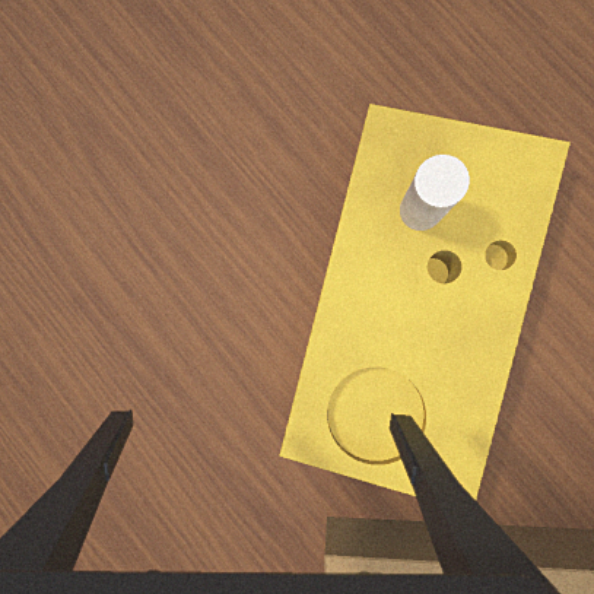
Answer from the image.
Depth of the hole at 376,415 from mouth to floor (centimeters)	0.7
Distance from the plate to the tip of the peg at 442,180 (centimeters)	4.6
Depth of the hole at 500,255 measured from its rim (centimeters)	1.2
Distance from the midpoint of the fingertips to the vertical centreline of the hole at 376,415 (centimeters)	4.3
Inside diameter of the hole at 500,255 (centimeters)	1.4
